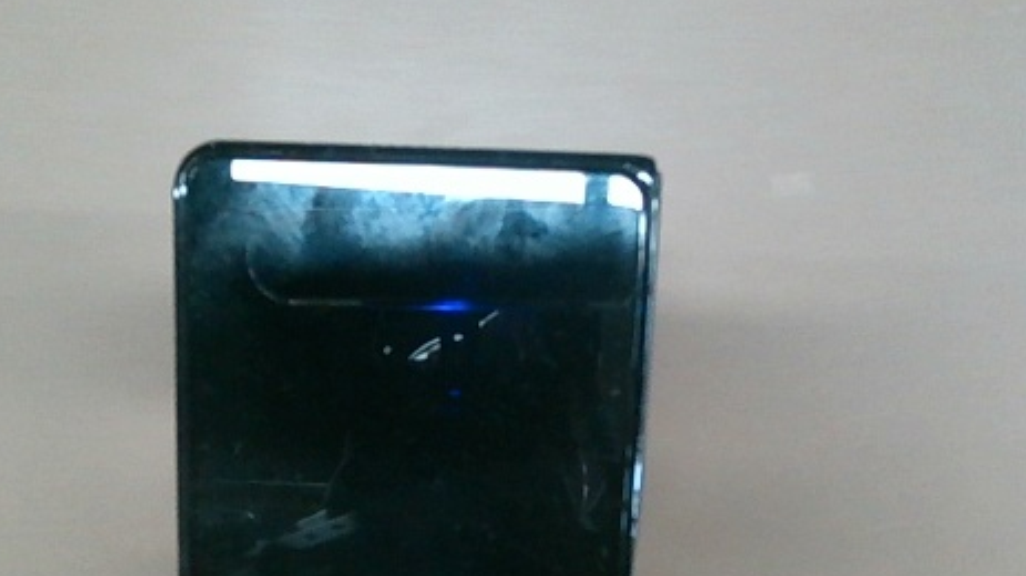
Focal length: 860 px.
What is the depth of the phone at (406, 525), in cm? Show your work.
True span ≈ 6.8 cm
Edge pixels: (180, 525), (634, 525)
Span in pixels = 634 − 180 = 454 px
Depth = focal length × true span / span in pixels = 860 × 6.8 / 454 = 12.9 cm
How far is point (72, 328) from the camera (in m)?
0.23
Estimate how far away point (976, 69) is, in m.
0.21
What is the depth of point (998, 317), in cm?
22.6
